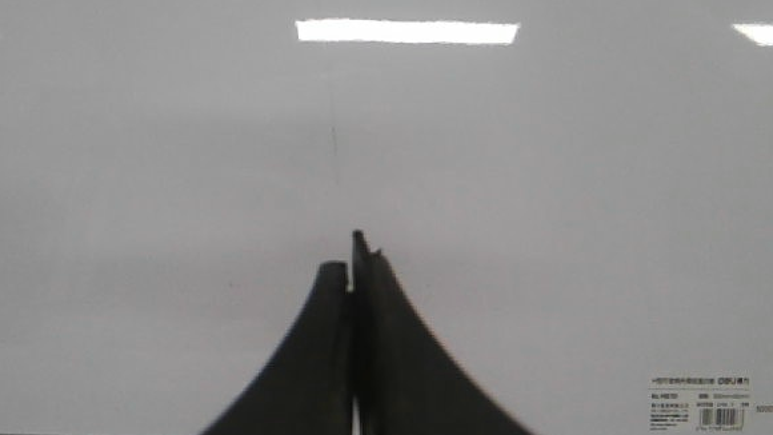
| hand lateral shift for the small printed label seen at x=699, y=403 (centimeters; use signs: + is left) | -17 |
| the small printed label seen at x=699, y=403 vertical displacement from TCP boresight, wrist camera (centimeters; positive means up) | -17 |
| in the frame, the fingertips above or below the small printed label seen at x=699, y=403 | above |
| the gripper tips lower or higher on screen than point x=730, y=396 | higher |
